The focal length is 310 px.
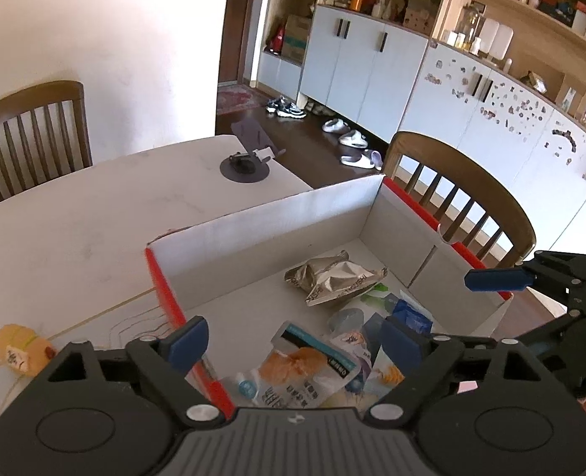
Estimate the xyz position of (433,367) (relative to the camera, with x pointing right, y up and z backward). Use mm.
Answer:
(41, -38, -79)

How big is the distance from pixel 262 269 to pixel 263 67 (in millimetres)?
2928

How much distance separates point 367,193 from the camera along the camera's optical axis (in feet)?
1.197

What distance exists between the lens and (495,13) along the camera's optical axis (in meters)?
1.262

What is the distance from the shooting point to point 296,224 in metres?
0.325

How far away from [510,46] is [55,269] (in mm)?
2276

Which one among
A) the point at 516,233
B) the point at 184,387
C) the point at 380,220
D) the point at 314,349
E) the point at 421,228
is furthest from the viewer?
the point at 516,233

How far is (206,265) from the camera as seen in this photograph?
0.279 metres

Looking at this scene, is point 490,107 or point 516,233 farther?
point 490,107

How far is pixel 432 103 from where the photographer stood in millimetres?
1656

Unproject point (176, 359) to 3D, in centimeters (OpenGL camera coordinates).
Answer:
(-4.3, -4.5, -10.4)

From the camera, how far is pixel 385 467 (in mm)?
41

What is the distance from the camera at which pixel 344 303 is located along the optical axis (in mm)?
321

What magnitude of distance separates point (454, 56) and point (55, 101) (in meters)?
1.931

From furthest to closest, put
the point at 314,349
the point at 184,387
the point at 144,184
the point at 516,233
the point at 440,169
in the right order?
the point at 440,169, the point at 516,233, the point at 144,184, the point at 314,349, the point at 184,387

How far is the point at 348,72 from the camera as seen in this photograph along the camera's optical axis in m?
2.039

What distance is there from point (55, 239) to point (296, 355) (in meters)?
0.354

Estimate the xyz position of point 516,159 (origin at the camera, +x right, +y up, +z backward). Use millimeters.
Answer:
(1241, 444, -1374)

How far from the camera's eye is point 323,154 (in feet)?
7.127

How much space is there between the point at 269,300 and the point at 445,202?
61.9 centimetres

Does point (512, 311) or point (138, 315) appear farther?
point (512, 311)

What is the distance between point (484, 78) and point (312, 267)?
5.614 feet

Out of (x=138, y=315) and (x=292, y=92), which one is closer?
(x=138, y=315)
